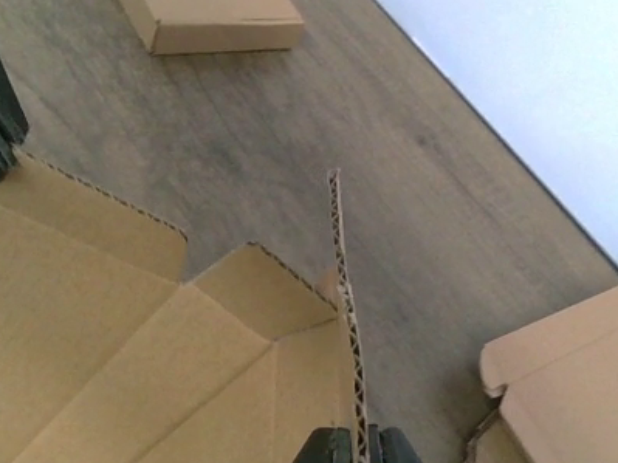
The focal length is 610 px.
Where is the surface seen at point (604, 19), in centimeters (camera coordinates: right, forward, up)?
(25.8, 51.3, 18.5)

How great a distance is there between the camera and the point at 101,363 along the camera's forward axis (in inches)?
6.68

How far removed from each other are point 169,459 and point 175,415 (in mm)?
12

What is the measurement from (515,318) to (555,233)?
122 mm

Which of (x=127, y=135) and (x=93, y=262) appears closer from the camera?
(x=93, y=262)

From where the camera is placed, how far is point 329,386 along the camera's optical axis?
0.417 ft

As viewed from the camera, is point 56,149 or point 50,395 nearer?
point 50,395

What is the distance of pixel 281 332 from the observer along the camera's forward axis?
152 millimetres

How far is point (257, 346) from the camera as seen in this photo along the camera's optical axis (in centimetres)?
15.9

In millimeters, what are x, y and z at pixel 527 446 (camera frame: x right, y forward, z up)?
(134, 359, -132)

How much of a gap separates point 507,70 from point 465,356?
0.320 m

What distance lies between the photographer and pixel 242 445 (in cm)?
14.8

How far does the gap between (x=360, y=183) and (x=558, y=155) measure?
234 millimetres

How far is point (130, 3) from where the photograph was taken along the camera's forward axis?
49.6 cm

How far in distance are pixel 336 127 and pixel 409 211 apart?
9.7 centimetres

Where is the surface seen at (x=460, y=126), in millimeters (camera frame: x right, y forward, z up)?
(149, 586, 103)

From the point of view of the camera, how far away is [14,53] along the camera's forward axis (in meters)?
0.440

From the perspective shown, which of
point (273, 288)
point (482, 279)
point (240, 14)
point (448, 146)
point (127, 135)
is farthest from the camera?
point (448, 146)

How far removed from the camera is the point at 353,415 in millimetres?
88

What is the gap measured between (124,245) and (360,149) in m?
0.388

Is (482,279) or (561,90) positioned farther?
(561,90)

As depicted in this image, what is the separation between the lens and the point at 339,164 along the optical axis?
0.493 metres

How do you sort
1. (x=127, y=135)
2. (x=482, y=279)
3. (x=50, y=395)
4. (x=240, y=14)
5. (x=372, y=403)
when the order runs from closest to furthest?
(x=50, y=395) → (x=372, y=403) → (x=127, y=135) → (x=482, y=279) → (x=240, y=14)
